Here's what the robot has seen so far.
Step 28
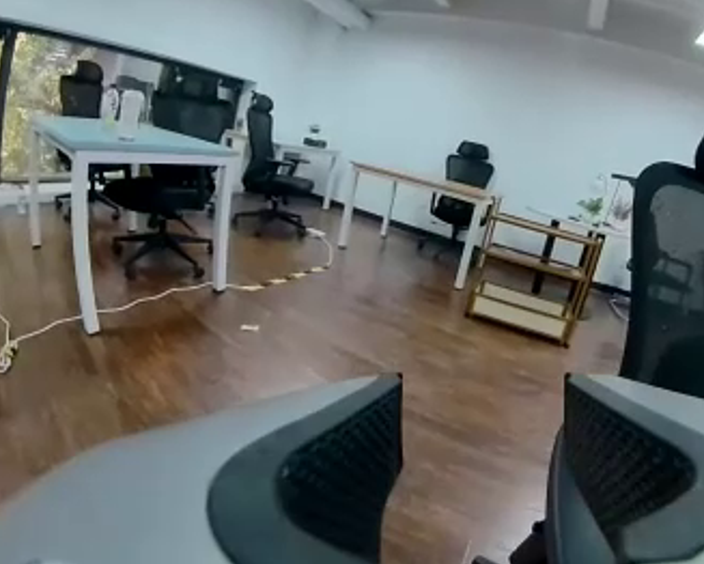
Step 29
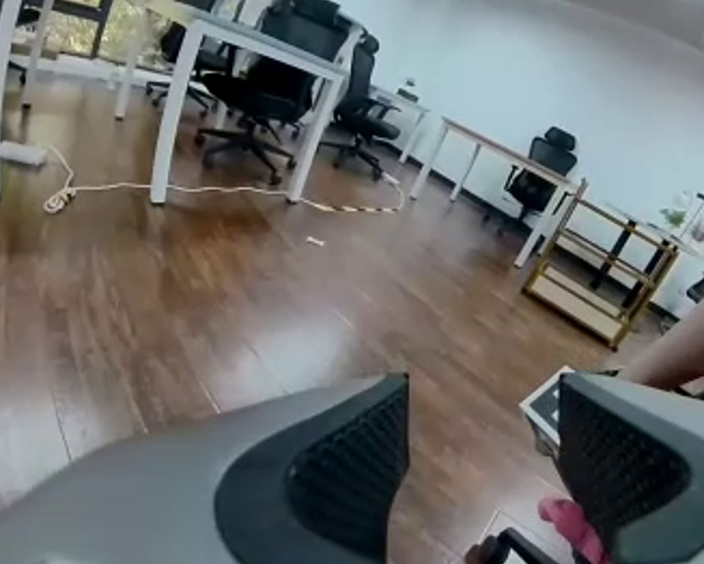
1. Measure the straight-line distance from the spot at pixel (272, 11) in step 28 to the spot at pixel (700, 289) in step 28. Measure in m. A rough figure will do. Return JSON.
{"estimate_m": 4.6}
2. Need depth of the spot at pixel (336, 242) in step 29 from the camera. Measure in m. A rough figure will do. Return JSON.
{"estimate_m": 1.6}
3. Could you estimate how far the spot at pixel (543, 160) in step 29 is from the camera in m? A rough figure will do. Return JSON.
{"estimate_m": 2.7}
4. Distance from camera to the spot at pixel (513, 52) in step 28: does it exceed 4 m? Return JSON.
{"estimate": false}
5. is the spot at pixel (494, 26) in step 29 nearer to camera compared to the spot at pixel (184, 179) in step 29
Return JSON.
{"estimate": false}
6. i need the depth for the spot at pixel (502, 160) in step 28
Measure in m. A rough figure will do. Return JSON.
{"estimate_m": 2.9}
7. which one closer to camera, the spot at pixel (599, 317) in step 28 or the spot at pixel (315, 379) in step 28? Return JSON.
{"estimate": "spot at pixel (315, 379) in step 28"}
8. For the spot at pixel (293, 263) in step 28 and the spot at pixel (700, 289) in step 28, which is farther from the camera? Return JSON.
{"estimate": "spot at pixel (293, 263) in step 28"}
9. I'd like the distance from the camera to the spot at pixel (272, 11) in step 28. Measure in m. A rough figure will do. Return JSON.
{"estimate_m": 3.3}
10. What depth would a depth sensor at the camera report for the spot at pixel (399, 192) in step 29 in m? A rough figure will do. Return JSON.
{"estimate_m": 2.7}
